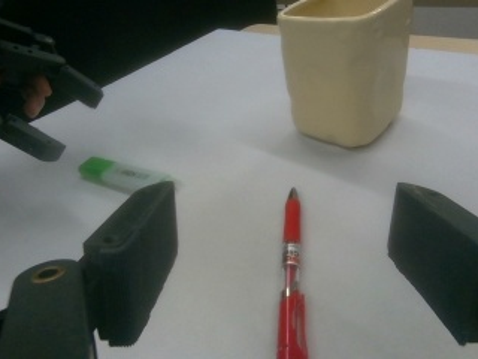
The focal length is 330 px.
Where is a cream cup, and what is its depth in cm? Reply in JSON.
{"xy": [348, 68], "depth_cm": 23.5}
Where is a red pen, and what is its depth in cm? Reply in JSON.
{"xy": [292, 275], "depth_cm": 19.7}
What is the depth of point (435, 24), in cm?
199.0
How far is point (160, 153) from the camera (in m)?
0.35
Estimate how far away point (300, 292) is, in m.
0.20
